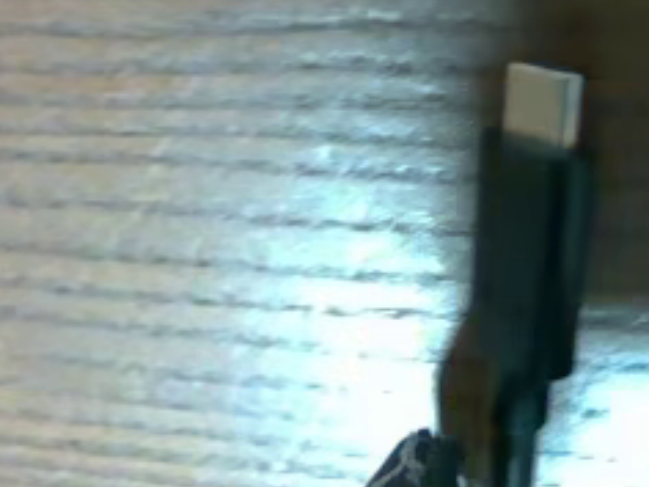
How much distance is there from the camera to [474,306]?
93 millimetres

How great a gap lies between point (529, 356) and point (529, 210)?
0.02m

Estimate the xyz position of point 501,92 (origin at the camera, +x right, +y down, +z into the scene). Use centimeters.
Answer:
(1.7, -1.4, 8.3)

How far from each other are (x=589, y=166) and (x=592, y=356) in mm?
21

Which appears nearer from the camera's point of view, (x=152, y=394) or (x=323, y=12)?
(x=323, y=12)

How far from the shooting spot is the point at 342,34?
0.09m

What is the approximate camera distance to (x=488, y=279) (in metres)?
0.09

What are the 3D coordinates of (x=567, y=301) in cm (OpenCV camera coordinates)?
(2.5, 0.6, 8.8)

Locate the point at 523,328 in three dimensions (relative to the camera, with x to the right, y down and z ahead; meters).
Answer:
(0.020, 0.009, 0.090)

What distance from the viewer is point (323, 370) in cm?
10.4

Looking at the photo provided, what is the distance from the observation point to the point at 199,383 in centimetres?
11.1

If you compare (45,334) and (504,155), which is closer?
(504,155)

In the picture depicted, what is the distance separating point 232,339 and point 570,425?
0.04 m

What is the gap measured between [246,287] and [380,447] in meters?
0.02

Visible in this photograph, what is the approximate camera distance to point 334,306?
0.327 feet

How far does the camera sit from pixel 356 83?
8.8 centimetres

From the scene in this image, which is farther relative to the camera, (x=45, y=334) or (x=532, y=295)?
(x=45, y=334)

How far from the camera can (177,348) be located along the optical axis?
11.0cm

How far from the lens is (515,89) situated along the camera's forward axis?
0.08m

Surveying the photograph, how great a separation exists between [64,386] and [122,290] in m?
0.02
